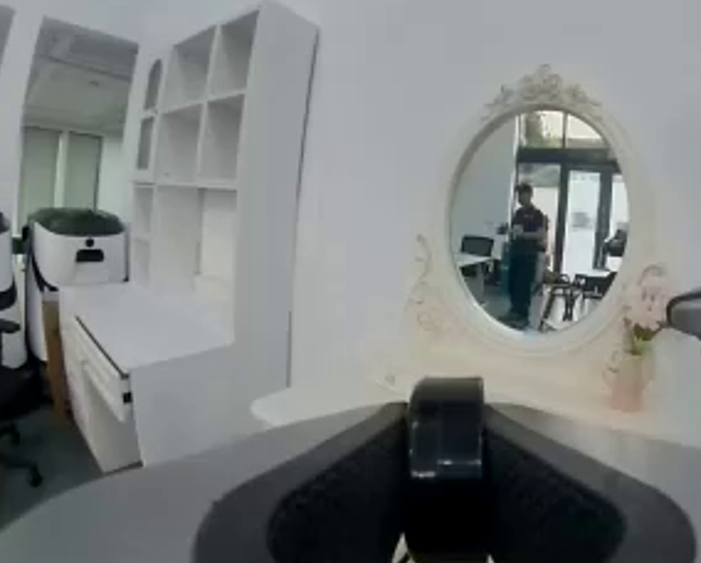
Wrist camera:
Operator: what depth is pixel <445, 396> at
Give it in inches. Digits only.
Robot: 4.1
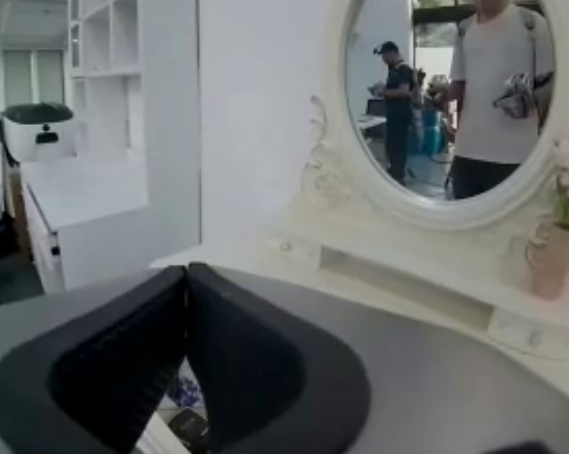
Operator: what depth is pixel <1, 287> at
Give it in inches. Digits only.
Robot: 59.3
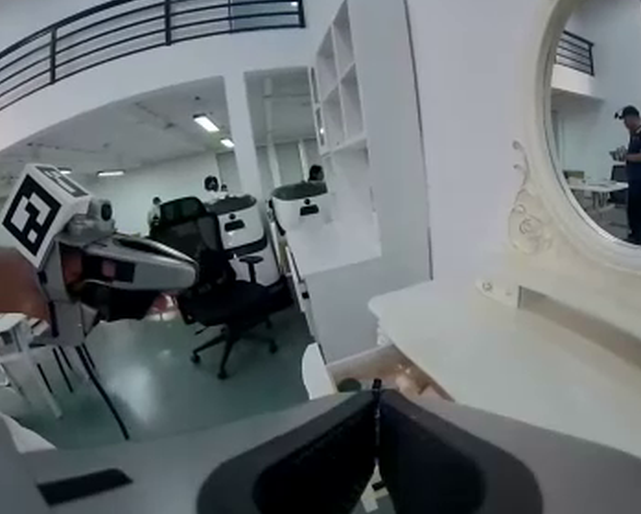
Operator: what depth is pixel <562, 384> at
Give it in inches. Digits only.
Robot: 13.7
